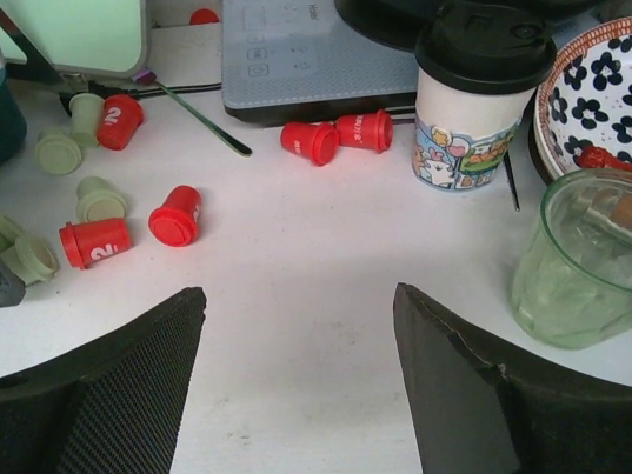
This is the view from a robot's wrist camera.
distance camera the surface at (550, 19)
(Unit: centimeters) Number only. 36.2
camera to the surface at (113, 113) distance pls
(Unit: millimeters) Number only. 405
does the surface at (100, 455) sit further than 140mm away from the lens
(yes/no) no
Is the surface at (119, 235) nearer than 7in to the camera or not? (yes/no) no
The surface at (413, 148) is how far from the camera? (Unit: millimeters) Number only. 384
